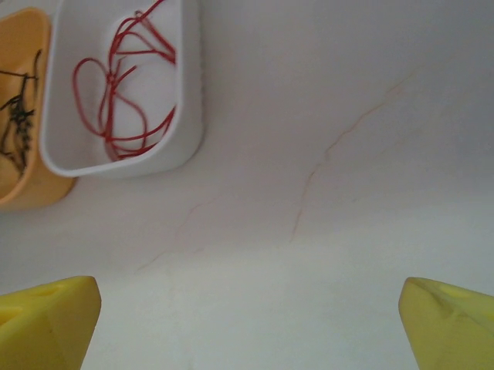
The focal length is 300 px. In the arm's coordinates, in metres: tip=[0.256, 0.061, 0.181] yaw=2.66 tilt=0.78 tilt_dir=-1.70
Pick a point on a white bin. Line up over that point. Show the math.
White bin: pixel (194, 116)
Going straight down, the gripper lands at: (315, 275)
Gap right in the image ≈ -0.098 m
Gap up in the image ≈ 0.142 m
Image right, in the arm's axes = (cos(yaw), sin(yaw)) = (cos(2.66), sin(2.66)) = (-0.886, 0.463)
Image up, in the arm's axes = (-sin(yaw), cos(yaw)) = (-0.463, -0.886)
Move = gap right × image right + gap up × image up = -0.098 × (-0.886, 0.463) + 0.142 × (-0.463, -0.886) = (0.021, -0.171) m
New position = tip + move = (0.256, 0.061) + (0.021, -0.171) = (0.277, -0.110) m
Length of the move = √(0.021² + (-0.171)²) = 0.172 m
Already lined up (within 0.02 m)? 0.172 ≥ 0.02, so no
